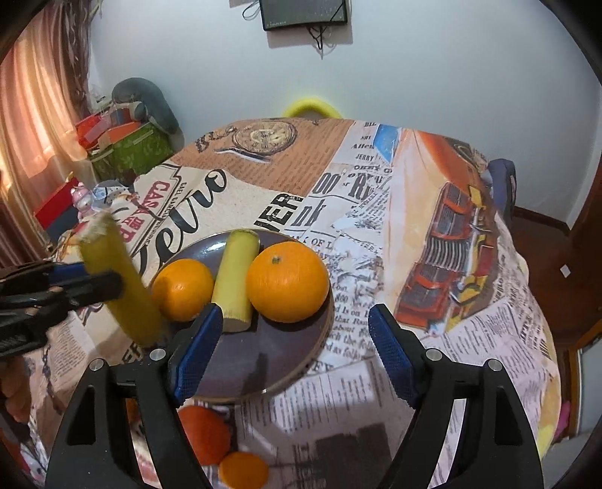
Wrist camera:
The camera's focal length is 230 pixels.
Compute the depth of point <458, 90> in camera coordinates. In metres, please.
0.715 m
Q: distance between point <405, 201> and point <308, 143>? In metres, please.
0.232 m
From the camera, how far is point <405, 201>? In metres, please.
0.286 m
